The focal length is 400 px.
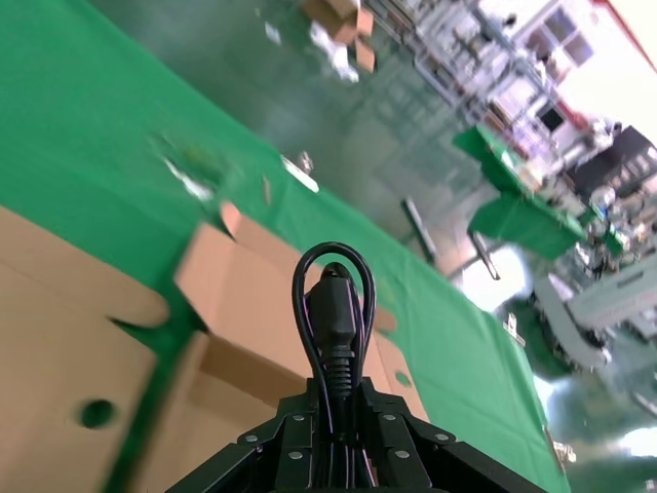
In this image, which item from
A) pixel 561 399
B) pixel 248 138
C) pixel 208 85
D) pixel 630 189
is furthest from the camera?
pixel 630 189

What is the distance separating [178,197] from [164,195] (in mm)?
17

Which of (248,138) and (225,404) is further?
(248,138)

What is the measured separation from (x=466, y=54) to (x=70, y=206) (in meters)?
7.192

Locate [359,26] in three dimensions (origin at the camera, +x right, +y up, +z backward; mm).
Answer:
(333, 2139, -3922)

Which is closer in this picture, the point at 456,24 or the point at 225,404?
the point at 225,404

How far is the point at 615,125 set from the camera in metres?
6.219

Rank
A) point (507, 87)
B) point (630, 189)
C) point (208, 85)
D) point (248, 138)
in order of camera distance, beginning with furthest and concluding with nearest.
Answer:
point (507, 87)
point (630, 189)
point (208, 85)
point (248, 138)

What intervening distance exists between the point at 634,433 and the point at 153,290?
169.56 inches

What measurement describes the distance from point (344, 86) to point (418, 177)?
1066 mm

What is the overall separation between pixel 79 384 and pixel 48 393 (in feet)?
0.061

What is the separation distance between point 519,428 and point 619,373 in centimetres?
424.8

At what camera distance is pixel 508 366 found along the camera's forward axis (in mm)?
798

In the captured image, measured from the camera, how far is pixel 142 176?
1.498 ft

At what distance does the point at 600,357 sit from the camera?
3074 millimetres

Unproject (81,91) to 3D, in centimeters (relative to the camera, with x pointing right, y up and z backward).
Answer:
(-28.7, 18.0, -46.9)

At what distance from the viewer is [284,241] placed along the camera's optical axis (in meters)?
0.560

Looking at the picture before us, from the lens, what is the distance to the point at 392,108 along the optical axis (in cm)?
429.4

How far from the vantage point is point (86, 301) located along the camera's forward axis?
1.081 ft

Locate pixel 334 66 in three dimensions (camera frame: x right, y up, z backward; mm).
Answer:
(78, 1673, -3768)

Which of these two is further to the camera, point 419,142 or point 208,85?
point 419,142

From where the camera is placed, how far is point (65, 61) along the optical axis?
0.479 meters

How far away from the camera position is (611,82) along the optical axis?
6.000 metres
